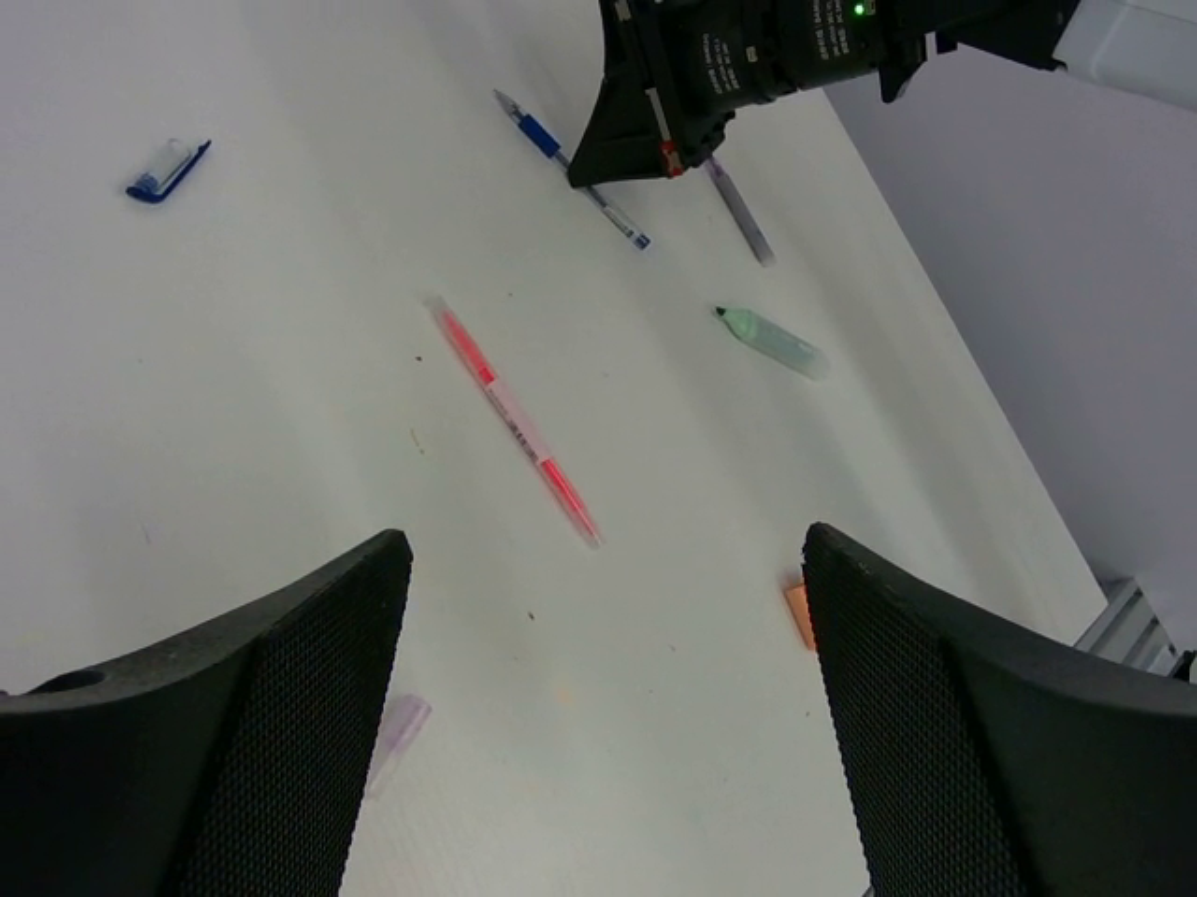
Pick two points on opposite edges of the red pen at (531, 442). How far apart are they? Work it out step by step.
Real size ≈ 15.3 cm
Edges: (434, 299), (599, 542)
Size in pixels = √((599 − 434)² + (542 − 299)²) = 294 px
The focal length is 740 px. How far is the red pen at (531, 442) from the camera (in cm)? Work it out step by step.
Depth = focal length × real size / size in pixels = 740 × 15.3 / 294 = 38.5 cm
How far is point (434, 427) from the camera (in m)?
0.354
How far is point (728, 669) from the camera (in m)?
0.395
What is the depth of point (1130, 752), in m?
0.054
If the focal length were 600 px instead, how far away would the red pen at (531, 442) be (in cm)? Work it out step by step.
Depth = focal length × real size / size in pixels = 600 × 15.3 / 294 = 31.2 cm
